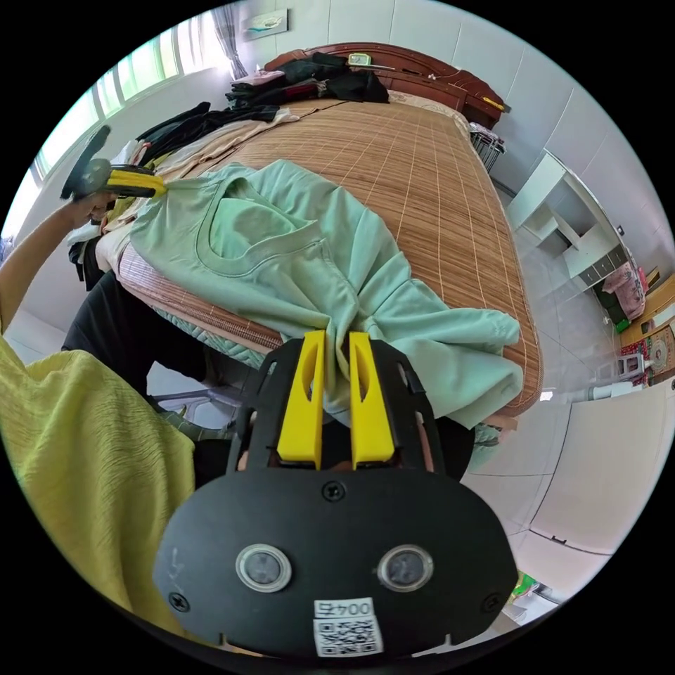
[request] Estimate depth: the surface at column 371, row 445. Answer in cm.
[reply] 6.2 cm.
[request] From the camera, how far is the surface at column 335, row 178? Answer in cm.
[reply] 33.1 cm.
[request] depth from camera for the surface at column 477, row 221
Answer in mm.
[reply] 314 mm.
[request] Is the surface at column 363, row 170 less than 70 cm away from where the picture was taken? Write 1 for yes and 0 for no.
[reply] 1
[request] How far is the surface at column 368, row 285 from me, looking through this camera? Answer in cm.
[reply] 20.0 cm.
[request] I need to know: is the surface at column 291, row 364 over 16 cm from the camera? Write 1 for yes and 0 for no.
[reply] 0
